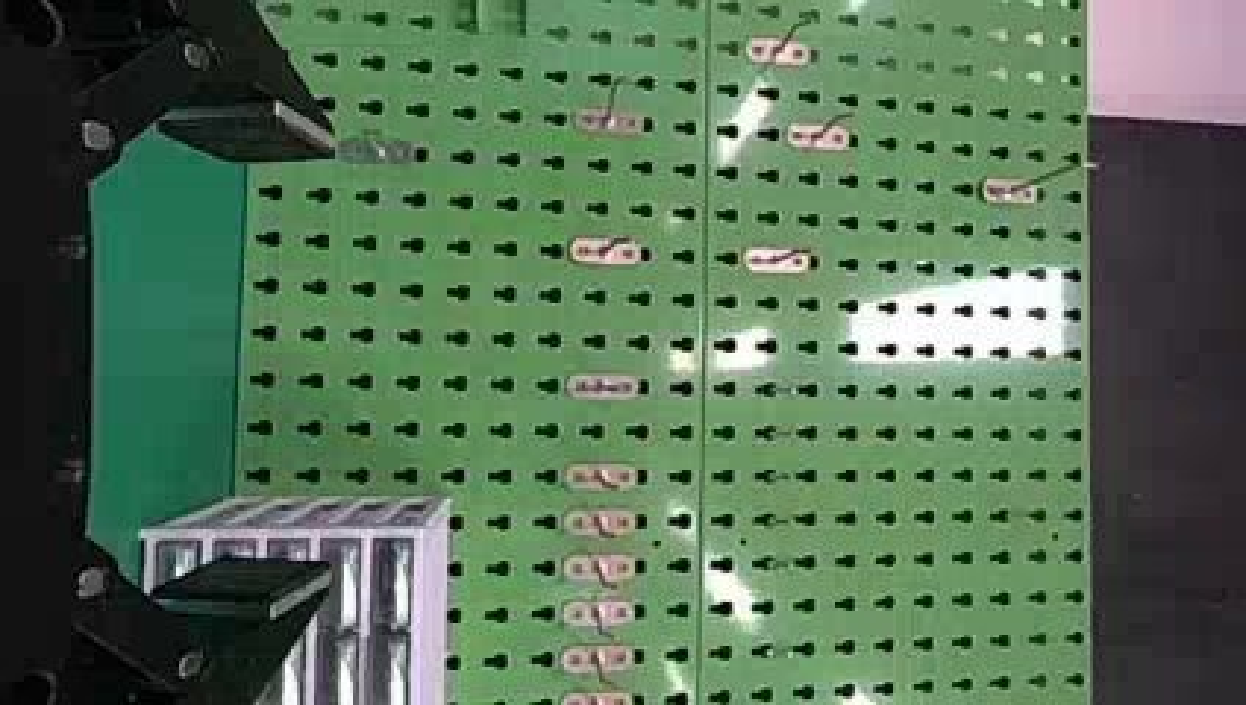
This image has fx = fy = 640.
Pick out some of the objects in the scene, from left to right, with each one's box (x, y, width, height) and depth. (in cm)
1. clear plastic drawer cabinet: [141, 496, 309, 209]; 51.0 cm
2. green pegboard: [238, 0, 852, 705]; 70.8 cm
3. metal pegboard hook: [338, 129, 82, 35]; 66.1 cm

